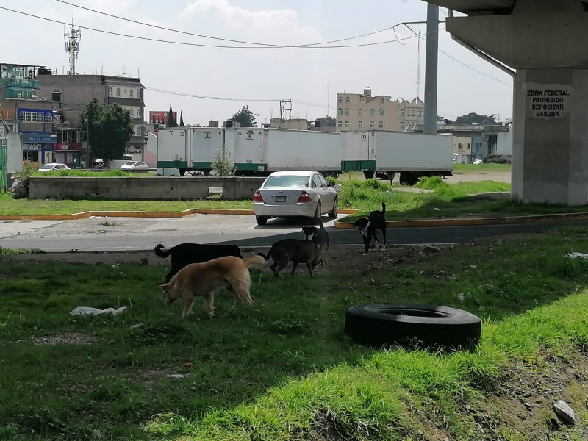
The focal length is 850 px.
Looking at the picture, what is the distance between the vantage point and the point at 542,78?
26141 mm

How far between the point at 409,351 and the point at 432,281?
13.7 ft

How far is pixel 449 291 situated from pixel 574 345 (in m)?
1.99

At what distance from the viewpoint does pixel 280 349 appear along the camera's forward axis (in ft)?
24.3

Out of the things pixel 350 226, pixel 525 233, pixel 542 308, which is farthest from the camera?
pixel 350 226

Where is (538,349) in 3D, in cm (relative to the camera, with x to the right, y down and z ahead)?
(251, 133, 870)

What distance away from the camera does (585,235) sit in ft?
57.2

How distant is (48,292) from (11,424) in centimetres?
605

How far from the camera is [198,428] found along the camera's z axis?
5.36 m

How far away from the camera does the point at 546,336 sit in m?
9.04

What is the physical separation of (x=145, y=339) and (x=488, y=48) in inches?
836

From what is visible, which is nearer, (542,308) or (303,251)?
(542,308)

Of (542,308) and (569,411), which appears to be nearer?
(569,411)

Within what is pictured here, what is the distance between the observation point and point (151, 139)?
72.1 metres

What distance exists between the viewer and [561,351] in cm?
895

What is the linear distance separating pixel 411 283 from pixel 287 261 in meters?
1.79

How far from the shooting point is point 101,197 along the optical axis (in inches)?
1307

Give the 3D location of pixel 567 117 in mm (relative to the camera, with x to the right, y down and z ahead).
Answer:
(8403, -3169, 25953)

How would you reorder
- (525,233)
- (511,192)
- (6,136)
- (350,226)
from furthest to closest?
1. (6,136)
2. (511,192)
3. (350,226)
4. (525,233)

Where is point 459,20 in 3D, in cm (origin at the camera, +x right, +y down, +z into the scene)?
(524, -633, 2673)

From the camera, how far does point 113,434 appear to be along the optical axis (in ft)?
17.0

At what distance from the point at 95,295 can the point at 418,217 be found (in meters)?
14.5

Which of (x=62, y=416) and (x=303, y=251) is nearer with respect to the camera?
(x=62, y=416)
